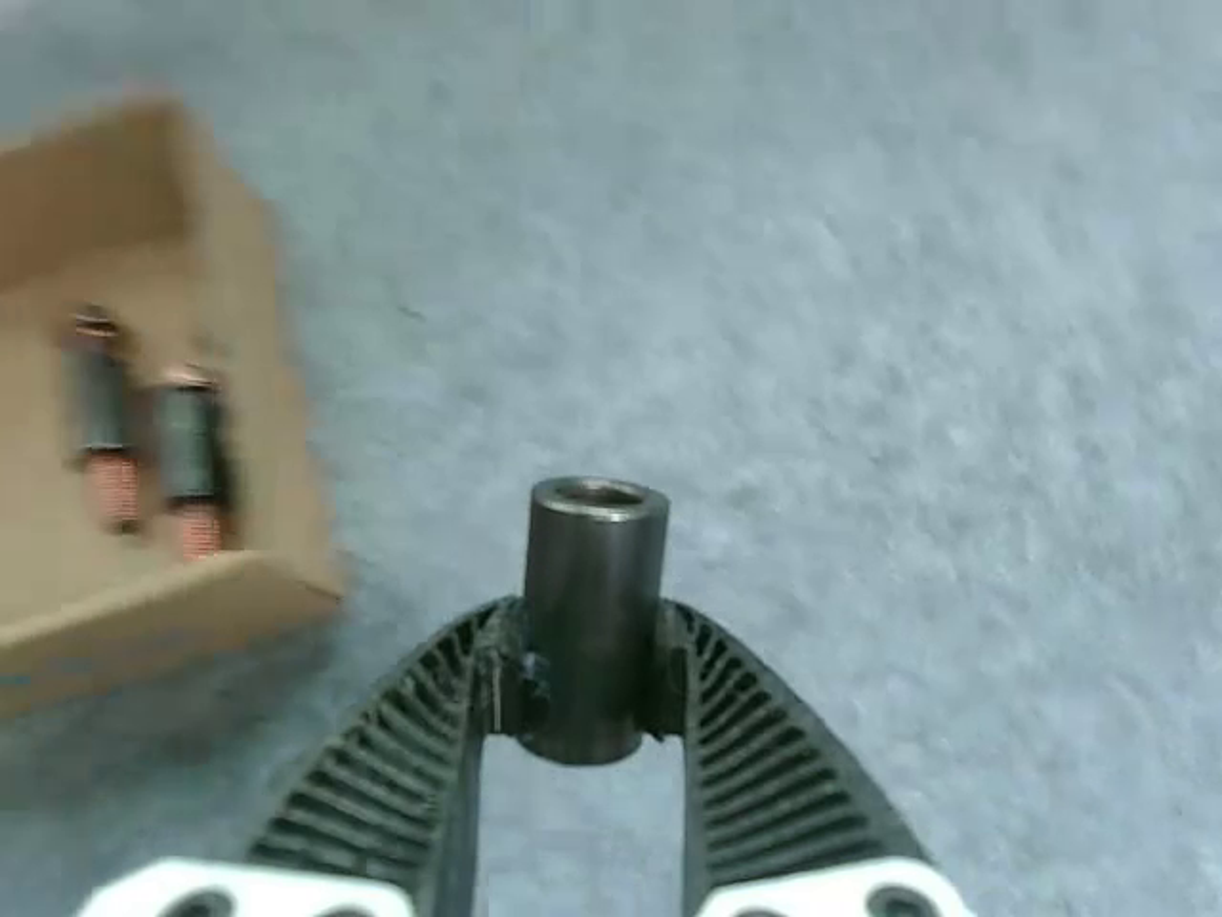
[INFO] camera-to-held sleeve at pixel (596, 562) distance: 11 cm
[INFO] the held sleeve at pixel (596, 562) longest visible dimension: 4 cm
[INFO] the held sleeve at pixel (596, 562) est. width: 2 cm
